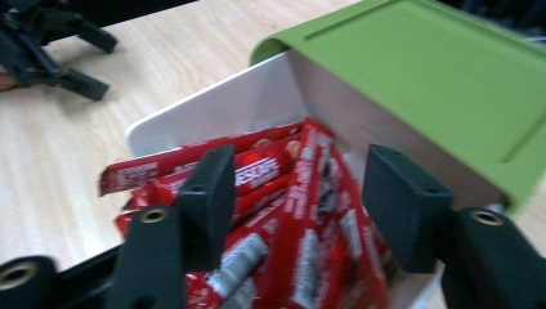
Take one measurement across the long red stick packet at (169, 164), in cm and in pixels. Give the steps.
Actual size ≈ 12.9 cm
Endpoints: (99, 182), (295, 133)
Apparent size = sqrt((295 - 99)^2 + (182 - 133)^2) = 202 px
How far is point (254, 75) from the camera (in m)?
0.166
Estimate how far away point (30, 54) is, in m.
0.264
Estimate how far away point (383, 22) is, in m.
0.184
